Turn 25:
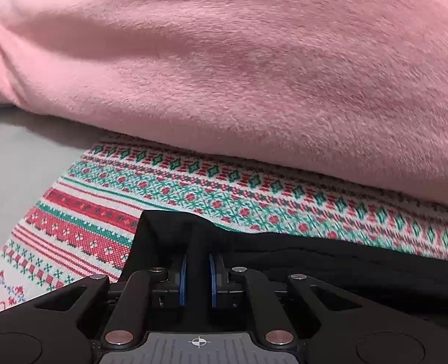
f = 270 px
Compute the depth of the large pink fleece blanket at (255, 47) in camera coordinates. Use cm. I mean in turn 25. 19.0 cm
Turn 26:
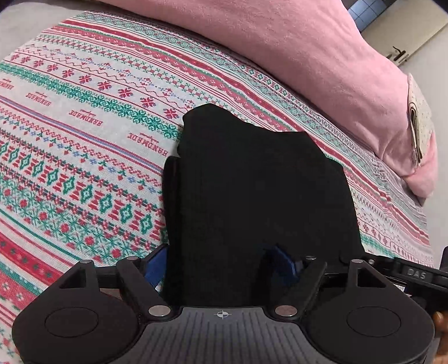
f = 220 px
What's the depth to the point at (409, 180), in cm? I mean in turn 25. 19.1 cm
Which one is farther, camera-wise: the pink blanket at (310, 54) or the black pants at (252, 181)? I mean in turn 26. the pink blanket
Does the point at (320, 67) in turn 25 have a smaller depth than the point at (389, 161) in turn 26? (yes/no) yes
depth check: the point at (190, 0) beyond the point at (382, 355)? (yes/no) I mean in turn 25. yes
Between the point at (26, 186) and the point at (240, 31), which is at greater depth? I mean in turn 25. the point at (26, 186)
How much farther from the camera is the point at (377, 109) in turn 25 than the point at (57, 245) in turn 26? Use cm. 6.9 cm
